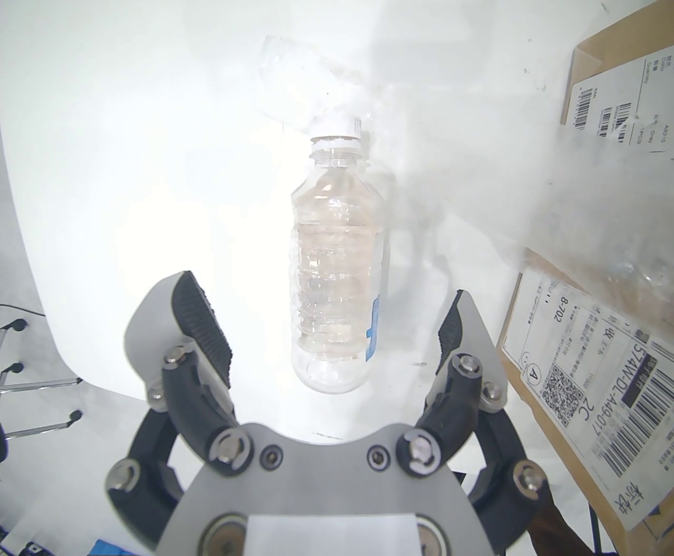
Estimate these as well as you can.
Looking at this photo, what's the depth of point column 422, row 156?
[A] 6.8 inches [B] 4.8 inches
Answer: [A]
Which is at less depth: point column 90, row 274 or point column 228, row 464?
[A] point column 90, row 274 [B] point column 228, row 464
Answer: [B]
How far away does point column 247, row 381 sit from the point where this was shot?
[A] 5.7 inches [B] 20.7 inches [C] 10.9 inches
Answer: [C]
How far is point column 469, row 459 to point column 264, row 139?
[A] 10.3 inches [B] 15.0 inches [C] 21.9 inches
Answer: [B]
